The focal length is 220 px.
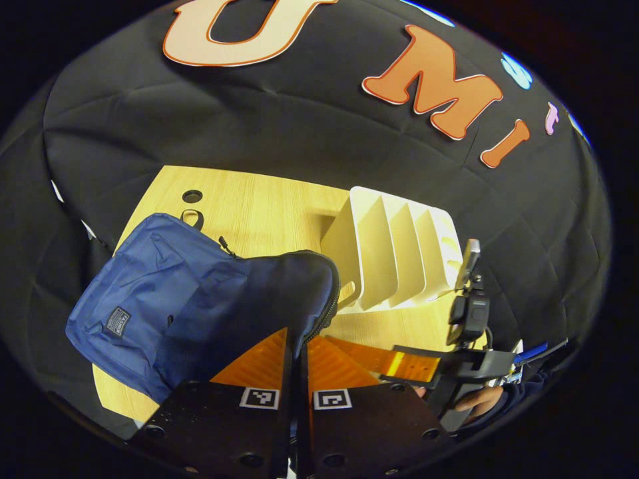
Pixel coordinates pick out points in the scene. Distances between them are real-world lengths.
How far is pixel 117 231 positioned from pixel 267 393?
95.9cm

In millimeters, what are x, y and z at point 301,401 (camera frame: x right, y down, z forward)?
(-5, 75, 63)

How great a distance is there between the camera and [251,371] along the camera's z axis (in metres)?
0.080

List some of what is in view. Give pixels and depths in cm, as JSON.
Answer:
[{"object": "cream bookshelf", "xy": [393, 256], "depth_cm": 40.8}, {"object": "pale wood-grain table", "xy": [260, 206], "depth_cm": 55.7}, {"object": "navy schoolbag", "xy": [153, 299], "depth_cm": 23.3}]

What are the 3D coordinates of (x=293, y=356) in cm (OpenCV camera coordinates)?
(-1.2, 7.4, 10.2)

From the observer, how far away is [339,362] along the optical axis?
0.095 meters

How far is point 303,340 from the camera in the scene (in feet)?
0.385

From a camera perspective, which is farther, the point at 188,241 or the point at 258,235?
the point at 258,235

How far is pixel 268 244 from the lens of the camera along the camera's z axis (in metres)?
0.492

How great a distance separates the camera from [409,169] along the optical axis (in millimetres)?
634

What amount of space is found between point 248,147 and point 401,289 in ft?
1.855

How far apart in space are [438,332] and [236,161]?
82.0 centimetres

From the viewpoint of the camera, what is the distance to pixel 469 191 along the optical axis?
0.770 metres

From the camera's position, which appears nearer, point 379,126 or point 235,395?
point 235,395

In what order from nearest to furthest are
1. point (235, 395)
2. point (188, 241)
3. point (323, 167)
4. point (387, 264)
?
point (235, 395), point (188, 241), point (387, 264), point (323, 167)

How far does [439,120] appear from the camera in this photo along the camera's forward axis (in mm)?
419

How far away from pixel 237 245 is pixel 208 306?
0.690 ft

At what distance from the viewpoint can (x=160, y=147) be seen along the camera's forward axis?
0.419m
